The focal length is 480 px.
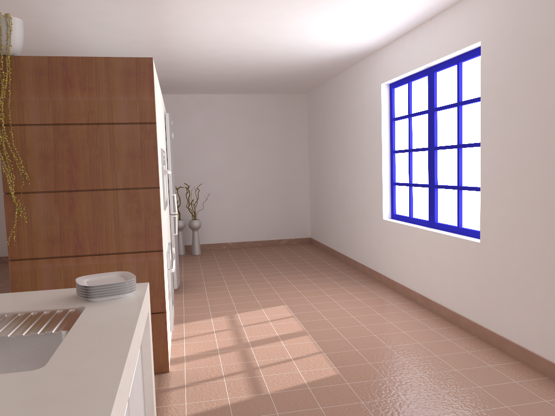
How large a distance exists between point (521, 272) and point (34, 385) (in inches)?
114

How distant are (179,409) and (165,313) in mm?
650

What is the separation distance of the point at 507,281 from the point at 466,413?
1.08 m

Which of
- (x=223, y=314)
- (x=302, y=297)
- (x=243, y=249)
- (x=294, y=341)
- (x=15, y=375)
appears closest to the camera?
(x=15, y=375)

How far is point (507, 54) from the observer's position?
312cm

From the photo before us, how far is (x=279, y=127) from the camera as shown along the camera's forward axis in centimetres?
791

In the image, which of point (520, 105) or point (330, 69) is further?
point (330, 69)

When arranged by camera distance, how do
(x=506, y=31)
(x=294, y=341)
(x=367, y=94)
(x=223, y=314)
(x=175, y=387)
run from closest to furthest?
(x=175, y=387) → (x=506, y=31) → (x=294, y=341) → (x=223, y=314) → (x=367, y=94)

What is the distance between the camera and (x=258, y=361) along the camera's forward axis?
3.25 metres

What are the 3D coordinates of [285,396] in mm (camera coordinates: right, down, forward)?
(48, 1074, 2742)

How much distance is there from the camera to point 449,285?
3936mm

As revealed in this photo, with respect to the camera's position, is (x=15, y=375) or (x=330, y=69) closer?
(x=15, y=375)

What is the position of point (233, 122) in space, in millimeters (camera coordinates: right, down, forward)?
(-712, -1385, 7747)

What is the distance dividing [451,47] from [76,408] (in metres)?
3.65

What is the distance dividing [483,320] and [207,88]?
5.07 meters

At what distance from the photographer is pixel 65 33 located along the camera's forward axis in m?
4.11

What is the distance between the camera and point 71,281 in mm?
2952

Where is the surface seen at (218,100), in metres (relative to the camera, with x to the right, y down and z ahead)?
(-0.94, -1.72, 7.68)

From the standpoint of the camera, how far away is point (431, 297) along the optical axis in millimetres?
4227

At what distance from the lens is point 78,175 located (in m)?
2.91

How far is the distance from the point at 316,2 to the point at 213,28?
100 centimetres

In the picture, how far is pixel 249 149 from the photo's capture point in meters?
7.83

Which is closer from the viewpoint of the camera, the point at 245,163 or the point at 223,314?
the point at 223,314
